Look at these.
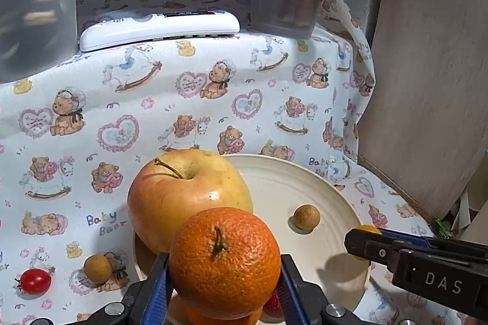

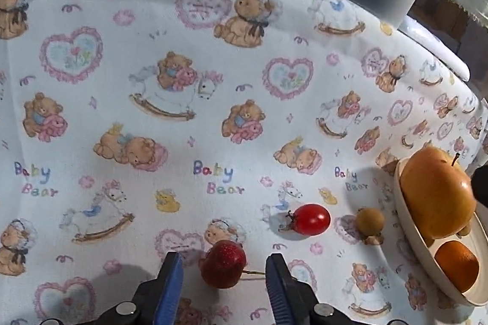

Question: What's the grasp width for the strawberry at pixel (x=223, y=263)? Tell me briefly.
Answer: 2.6 centimeters wide.

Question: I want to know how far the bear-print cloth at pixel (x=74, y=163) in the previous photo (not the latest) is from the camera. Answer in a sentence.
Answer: That's 19.4 centimeters.

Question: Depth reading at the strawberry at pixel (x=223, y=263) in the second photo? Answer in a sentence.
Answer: Its depth is about 12.5 centimeters.

